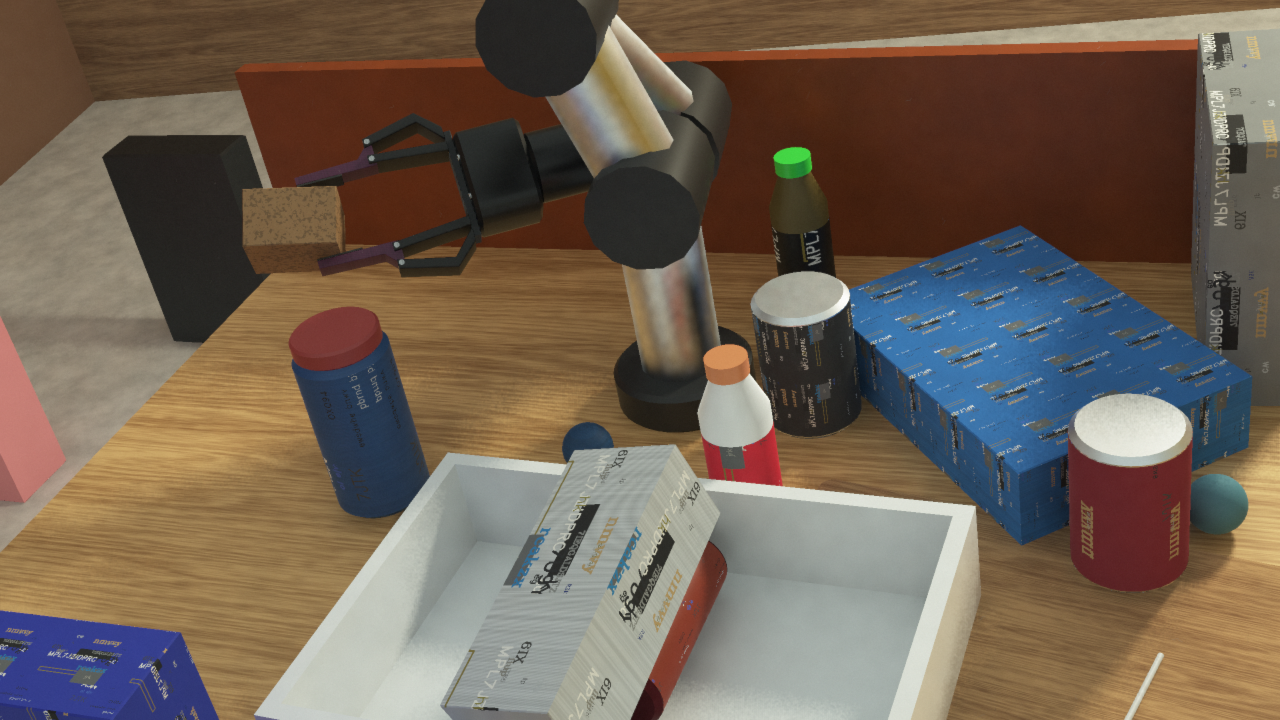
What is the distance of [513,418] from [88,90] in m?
3.157

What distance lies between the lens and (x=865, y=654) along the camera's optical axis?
0.986m

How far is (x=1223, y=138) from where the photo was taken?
1034 mm

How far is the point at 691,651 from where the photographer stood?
39.95 inches

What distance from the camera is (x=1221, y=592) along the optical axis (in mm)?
984

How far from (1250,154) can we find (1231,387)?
15.8cm

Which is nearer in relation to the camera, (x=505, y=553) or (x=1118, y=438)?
(x=1118, y=438)

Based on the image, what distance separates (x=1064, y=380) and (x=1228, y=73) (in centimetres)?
25.2

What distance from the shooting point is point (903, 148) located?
4.375 feet

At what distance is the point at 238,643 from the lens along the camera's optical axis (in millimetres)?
1103

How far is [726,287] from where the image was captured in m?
1.402

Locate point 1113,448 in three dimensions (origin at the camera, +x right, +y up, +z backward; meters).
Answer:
(0.288, -0.054, -0.947)

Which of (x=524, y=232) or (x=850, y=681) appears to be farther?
(x=524, y=232)

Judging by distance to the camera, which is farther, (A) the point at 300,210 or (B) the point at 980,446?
(A) the point at 300,210

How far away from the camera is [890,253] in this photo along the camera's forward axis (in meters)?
1.397

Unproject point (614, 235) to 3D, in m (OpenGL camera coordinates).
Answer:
(-0.019, 0.091, -1.142)

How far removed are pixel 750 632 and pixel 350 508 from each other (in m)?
0.349
